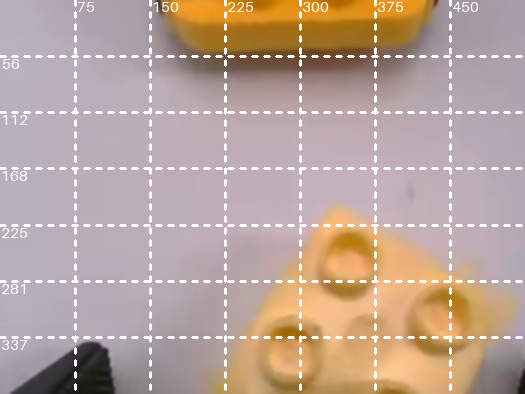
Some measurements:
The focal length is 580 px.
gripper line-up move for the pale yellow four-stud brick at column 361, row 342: right by 0.8 centimetres / up by 1.0 centimetres
